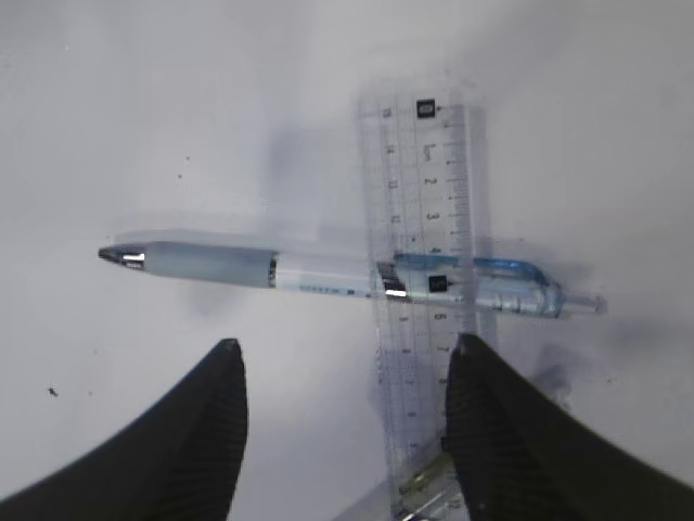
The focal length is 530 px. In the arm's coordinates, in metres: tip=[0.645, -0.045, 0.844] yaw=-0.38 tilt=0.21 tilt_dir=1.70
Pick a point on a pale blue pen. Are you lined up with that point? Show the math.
Pale blue pen: at (325, 270)
Spot straight below the gripper: (355, 290)
Gap right in the picture ≈ -0.009 m
Gap up in the picture ≈ 0.006 m
Picture right, in the arm's axes = (cos(yaw), sin(yaw)) = (cos(-0.38), sin(-0.38)) = (0.929, -0.371)
Picture up, in the arm's axes = (-sin(yaw), cos(yaw)) = (0.371, 0.929)
Move = gap right × picture right + gap up × picture up = -0.009 × (0.929, -0.371) + 0.006 × (0.371, 0.929) = (-0.006, 0.009) m
Goal = tip + move = (0.645, -0.045) + (-0.006, 0.009) = (0.639, -0.036) m
Length of the move = √((-0.006)² + 0.009²) = 0.011 m
Lined up (within 0.02 m)? 0.011 < 0.02, so yes
